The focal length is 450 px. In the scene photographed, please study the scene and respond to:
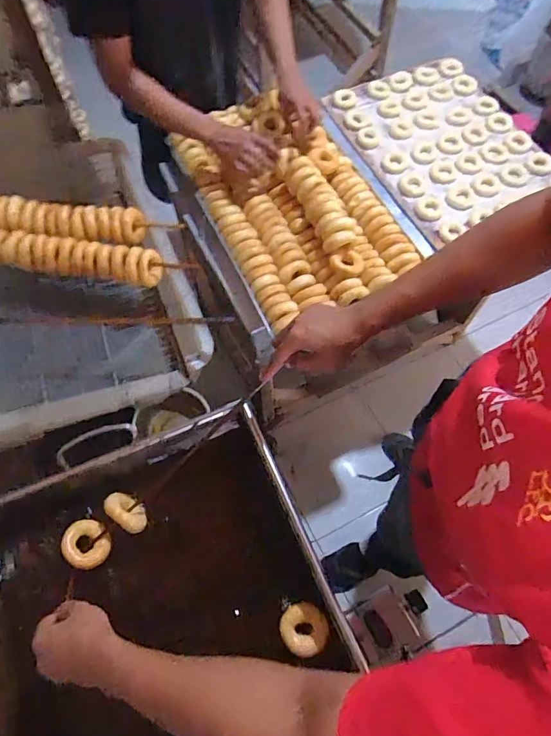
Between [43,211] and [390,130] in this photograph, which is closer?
[43,211]

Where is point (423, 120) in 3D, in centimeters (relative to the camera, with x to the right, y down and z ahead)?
(38.9, -65.1, 122.9)

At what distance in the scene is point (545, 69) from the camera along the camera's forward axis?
2.04 meters

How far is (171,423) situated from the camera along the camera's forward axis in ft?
3.74

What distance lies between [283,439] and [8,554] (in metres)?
0.96

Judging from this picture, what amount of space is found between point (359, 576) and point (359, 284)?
901 millimetres

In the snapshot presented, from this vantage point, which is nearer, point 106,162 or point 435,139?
point 106,162

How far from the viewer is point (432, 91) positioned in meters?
1.27

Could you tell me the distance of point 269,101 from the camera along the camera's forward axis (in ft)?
3.65

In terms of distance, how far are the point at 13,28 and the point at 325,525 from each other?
5.049ft

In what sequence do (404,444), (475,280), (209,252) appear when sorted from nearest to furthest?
(475,280) < (209,252) < (404,444)

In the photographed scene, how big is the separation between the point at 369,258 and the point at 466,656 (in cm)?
76.5

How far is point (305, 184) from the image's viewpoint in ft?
3.17

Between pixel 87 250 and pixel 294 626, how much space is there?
755 mm

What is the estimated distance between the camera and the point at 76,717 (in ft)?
2.15

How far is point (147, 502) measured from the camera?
767 mm

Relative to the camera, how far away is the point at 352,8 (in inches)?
90.80

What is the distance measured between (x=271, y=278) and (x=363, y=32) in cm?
213.6

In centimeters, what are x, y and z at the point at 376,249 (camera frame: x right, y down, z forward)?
(20.9, -24.5, 95.6)

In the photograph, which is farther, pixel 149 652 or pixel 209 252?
pixel 209 252

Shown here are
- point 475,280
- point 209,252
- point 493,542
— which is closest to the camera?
point 493,542

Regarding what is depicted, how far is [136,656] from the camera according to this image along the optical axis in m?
0.46

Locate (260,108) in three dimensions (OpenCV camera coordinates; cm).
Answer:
(-3.8, -61.4, 109.1)
